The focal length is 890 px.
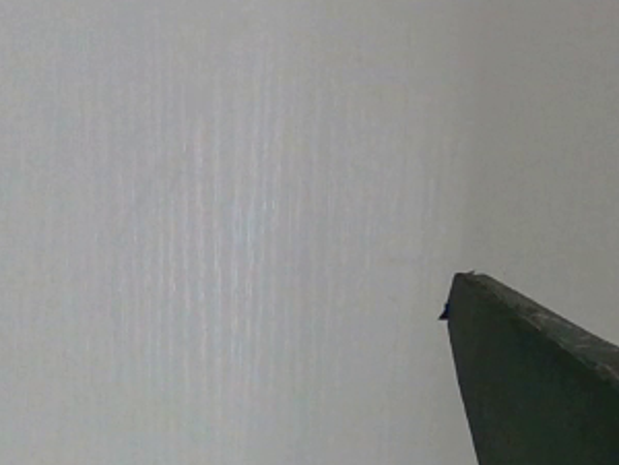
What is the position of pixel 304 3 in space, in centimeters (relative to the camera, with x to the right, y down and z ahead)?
(-0.2, -6.2, 24.0)

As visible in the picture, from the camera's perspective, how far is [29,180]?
8.50 inches

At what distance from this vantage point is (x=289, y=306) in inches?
10.10

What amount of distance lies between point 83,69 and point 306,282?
8.8cm

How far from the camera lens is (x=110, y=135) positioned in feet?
0.732

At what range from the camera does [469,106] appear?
0.270m

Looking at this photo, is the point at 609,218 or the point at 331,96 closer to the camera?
the point at 331,96

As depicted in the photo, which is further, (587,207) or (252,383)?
(587,207)

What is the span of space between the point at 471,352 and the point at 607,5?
0.591 ft

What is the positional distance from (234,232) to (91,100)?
5.4 centimetres

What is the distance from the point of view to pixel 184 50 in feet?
0.745

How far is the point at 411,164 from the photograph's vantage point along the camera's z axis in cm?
26.5

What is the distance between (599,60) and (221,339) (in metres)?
0.147

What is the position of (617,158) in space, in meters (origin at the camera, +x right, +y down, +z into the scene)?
(0.098, -0.024, 0.300)

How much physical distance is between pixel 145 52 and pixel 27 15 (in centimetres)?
3.1

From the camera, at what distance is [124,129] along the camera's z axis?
0.736 ft

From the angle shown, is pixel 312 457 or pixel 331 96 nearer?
pixel 331 96

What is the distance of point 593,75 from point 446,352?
98 mm

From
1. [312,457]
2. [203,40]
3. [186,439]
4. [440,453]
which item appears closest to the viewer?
[203,40]

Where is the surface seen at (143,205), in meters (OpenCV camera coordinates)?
(-0.044, -0.007, 0.231)

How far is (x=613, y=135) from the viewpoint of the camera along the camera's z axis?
0.297 meters

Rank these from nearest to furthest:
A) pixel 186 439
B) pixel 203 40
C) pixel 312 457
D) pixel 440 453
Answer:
1. pixel 203 40
2. pixel 186 439
3. pixel 312 457
4. pixel 440 453

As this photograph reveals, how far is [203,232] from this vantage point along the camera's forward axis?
24.0 cm
